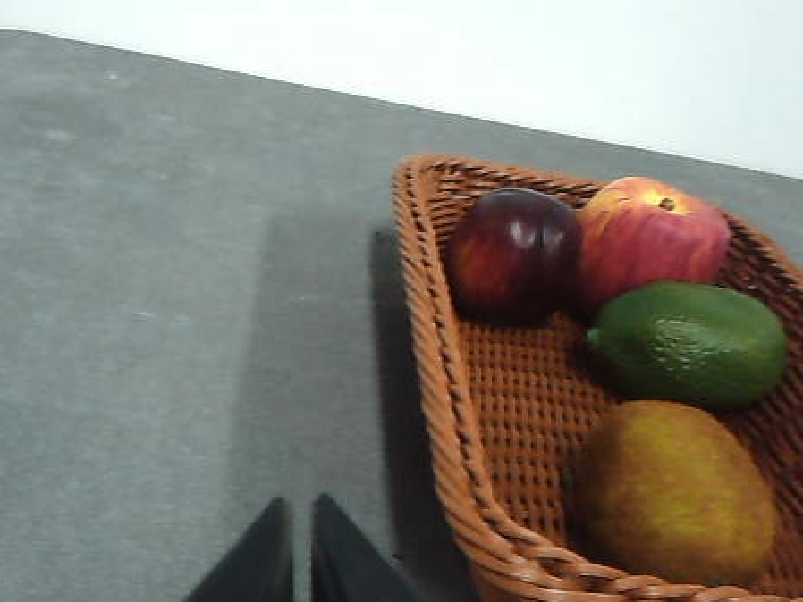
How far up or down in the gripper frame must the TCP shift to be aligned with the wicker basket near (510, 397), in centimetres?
down 7.9cm
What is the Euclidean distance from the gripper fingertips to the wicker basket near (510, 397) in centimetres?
about 24.1cm
